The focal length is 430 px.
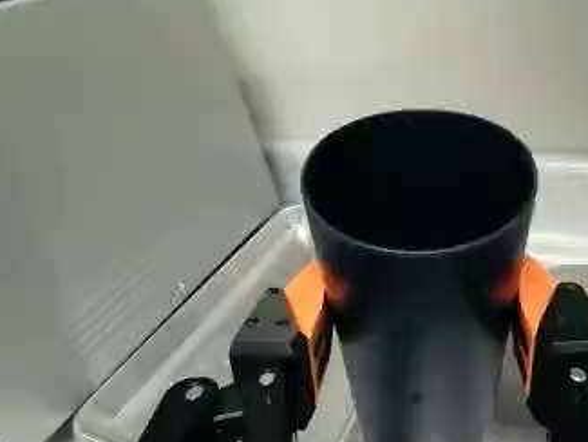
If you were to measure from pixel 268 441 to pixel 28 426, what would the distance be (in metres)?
0.353

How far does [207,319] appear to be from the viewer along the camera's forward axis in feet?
1.678

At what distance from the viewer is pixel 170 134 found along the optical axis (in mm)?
463

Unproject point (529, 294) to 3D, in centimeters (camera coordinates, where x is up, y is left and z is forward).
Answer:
(-2.7, -8.0, 13.8)

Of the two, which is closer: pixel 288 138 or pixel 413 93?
pixel 413 93

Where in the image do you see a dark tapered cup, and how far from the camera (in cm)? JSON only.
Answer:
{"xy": [424, 363], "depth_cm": 14.0}

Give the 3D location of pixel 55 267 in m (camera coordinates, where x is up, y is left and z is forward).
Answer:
(-0.034, 0.176, 0.399)

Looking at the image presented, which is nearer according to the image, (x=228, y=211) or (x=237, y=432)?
(x=237, y=432)

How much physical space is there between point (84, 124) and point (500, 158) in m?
0.349

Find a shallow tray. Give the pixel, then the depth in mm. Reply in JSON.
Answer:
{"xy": [194, 350], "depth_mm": 484}

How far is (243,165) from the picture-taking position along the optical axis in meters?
0.547

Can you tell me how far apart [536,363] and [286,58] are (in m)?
0.495

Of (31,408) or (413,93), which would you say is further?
(413,93)

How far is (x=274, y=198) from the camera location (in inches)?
23.49

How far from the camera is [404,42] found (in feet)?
1.458

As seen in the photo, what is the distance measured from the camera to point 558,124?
0.399 meters

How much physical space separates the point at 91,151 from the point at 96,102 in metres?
0.040

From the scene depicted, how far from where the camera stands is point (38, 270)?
15.35 inches

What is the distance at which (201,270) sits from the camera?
0.519 m
